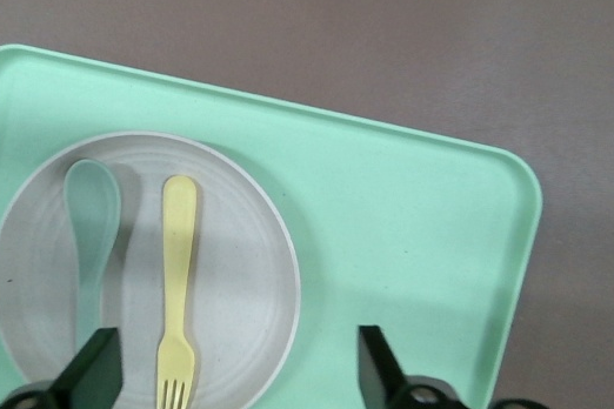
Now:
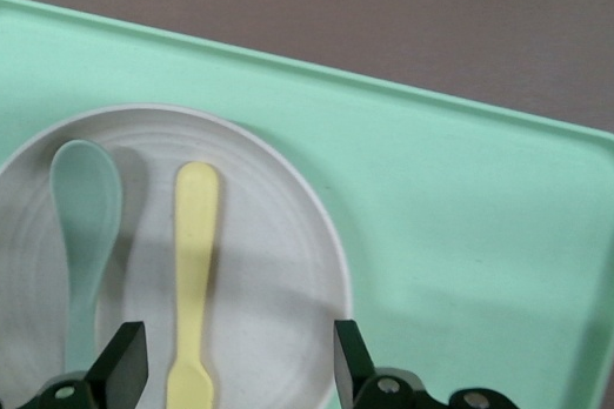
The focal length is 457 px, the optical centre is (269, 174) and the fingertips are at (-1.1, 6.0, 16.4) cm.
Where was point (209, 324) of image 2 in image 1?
[191, 305]
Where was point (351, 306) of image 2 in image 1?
[300, 289]
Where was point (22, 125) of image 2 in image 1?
[41, 148]
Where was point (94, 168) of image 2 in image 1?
[99, 181]
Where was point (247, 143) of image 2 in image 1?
[217, 161]
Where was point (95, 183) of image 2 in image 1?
[99, 193]
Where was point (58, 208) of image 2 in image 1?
[70, 214]
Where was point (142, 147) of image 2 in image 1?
[137, 164]
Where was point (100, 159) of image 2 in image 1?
[103, 174]
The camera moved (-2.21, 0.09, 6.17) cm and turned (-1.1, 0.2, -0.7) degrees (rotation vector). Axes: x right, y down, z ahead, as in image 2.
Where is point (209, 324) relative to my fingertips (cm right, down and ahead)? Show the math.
Match in image 1: (191, 305)
Lens distortion: small
With the camera's turn undone = (191, 305) rotated by (1.1, -0.2, 0.7) degrees = (188, 295)
Disparity in y = 295 - 324 = -29 px
Pixels from centre = 295 - 174 = 121 px
Depth = (focal length * move down - pixels from centre * move ahead) / disparity = (457 * 0.09 - 121 * 6.17) / (-29) = (41.13 - 746.57) / (-29) = -705.44 / (-29) = 24.3 cm
Right of the camera = (x - centre x) * depth / focal length = (209 - 269) * 24.3 / 457 = -3.2 cm
Down from the camera = (y - centre y) * depth / focal length = (324 - 174) * 24.3 / 457 = 8.0 cm
Offset = (right, down, depth) - fingertips = (-3.2, 8.0, 24.3) - (-1.1, 6.0, 16.4) = (-2.1, 2.0, 7.9) cm
Between the fingers? no
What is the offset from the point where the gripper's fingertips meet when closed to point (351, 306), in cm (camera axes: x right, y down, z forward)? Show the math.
Match in image 1: (300, 289)
Lens distortion: small
With the camera's turn undone = (300, 289) rotated by (1.1, -0.2, 0.7) degrees = (297, 280)
Disparity in x = 297 - 351 = -54 px
Pixels from centre = 297 - 269 = 28 px
Depth = (focal length * move right - pixels from centre * move ahead) / disparity = (457 * (-2.21) - 28 * 6.17) / (-54) = (-1009.97 - 172.76) / (-54) = -1182.73 / (-54) = 21.9 cm
Right of the camera = (x - centre x) * depth / focal length = (351 - 269) * 21.9 / 457 = 3.9 cm
Down from the camera = (y - centre y) * depth / focal length = (306 - 174) * 21.9 / 457 = 6.3 cm
Offset = (right, down, depth) - fingertips = (3.9, 6.3, 21.9) - (-1.1, 6.0, 16.4) = (5.0, 0.3, 5.5) cm
Between the fingers? no
